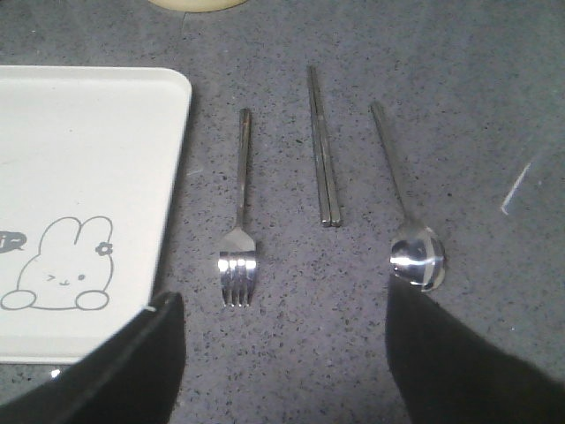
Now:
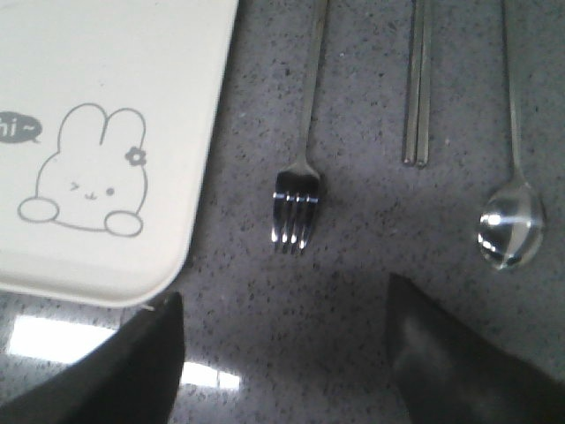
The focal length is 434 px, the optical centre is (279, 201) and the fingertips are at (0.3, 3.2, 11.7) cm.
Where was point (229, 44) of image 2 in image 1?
[178, 163]
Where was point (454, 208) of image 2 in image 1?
[370, 252]
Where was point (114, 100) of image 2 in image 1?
[87, 212]
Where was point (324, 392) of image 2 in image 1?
[283, 419]
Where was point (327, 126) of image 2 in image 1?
[259, 209]
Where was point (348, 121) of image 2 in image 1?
[275, 203]
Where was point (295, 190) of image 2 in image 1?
[236, 253]
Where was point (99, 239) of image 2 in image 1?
[70, 315]
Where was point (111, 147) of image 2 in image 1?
[83, 245]
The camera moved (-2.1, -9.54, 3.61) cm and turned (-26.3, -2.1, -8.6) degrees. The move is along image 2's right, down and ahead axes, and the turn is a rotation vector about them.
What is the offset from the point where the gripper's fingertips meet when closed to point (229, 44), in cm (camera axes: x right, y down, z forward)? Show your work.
Same point in image 1: (178, 163)
Lens distortion: small
With the camera's turn undone = (178, 163) rotated by (26.3, 2.1, 8.6) degrees = (204, -78)
Parallax in y = -78 − 44 = -122 px
Pixels from centre = -78 − 201 = -279 px
Depth = (focal length × move down − pixels from centre × move ahead) / parallax = (434 × (-9.54) − (-279) × 3.61) / (-122) = (-4140.36 − (-1007.19)) / (-122) = -3133.17 / (-122) = 25.7 cm
Right of the camera = (x − centre x) × depth / focal length = (229 − 279) × 25.7 / 434 = -3.0 cm
Down from the camera = (y − centre y) × depth / focal length = (44 − 201) × 25.7 / 434 = -9.3 cm
Offset = (right, down, depth) − fingertips = (-3.0, -9.3, 25.7) − (0.3, 3.2, 11.7) = (-3.3, -12.5, 14.0) cm
Between the fingers? no
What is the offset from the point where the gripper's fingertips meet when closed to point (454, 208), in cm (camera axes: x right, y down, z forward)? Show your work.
Same point in image 1: (370, 252)
Lens distortion: small
With the camera's turn undone = (370, 252) rotated by (26.3, 2.1, 8.6) degrees = (398, 62)
Parallax in y = 62 − 208 = -146 px
Pixels from centre = 62 − 201 = -139 px
Depth = (focal length × move down − pixels from centre × move ahead) / parallax = (434 × (-9.54) − (-139) × 3.61) / (-146) = (-4140.36 − (-501.79)) / (-146) = -3638.57 / (-146) = 24.9 cm
Right of the camera = (x − centre x) × depth / focal length = (454 − 279) × 24.9 / 434 = 10.0 cm
Down from the camera = (y − centre y) × depth / focal length = (208 − 201) × 24.9 / 434 = 0.4 cm
Offset = (right, down, depth) − fingertips = (10.0, 0.4, 24.9) − (0.3, 3.2, 11.7) = (9.7, -2.8, 13.2) cm
Between the fingers? no
